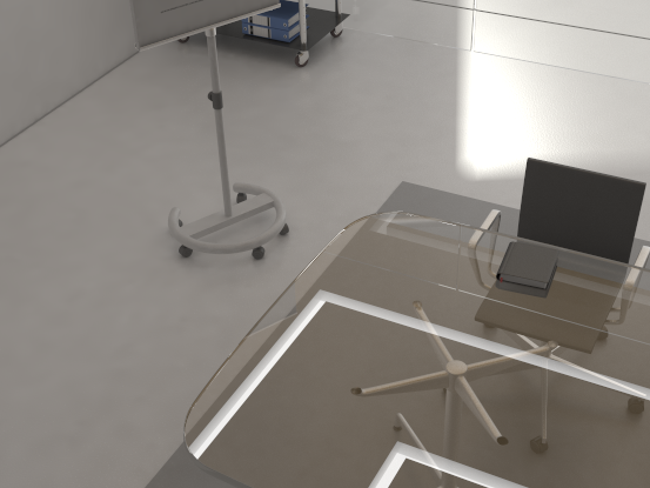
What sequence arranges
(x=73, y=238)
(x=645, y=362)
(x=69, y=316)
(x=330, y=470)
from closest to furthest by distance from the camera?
(x=330, y=470)
(x=645, y=362)
(x=69, y=316)
(x=73, y=238)

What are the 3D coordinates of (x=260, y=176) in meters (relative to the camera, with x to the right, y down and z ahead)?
(-0.33, -0.34, 5.24)

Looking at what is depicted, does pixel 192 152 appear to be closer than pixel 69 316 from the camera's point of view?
No

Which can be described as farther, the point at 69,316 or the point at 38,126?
the point at 38,126

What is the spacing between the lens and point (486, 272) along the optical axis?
3.36m

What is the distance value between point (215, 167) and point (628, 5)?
7.94 feet

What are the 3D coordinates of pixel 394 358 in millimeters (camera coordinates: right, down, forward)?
(202, 333, 3041)

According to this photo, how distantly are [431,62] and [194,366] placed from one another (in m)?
2.87

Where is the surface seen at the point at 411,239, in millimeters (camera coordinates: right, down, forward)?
(292, -15, 3523)

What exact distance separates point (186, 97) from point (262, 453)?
11.7 ft

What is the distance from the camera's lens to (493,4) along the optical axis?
6100mm

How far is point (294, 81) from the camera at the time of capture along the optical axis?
608 centimetres

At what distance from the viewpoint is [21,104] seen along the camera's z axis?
5641 millimetres

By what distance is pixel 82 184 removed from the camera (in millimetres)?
5234

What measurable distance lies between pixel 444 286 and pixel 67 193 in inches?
99.2

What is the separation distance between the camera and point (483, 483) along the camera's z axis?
8.69 ft

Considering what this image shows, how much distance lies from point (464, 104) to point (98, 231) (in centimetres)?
217

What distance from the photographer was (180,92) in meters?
6.01

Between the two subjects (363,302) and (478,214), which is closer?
(363,302)

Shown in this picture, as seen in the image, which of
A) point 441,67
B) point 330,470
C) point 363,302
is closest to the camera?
point 330,470

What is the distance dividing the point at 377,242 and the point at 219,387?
840 mm

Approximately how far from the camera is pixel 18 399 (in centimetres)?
398

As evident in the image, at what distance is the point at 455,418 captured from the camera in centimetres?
284
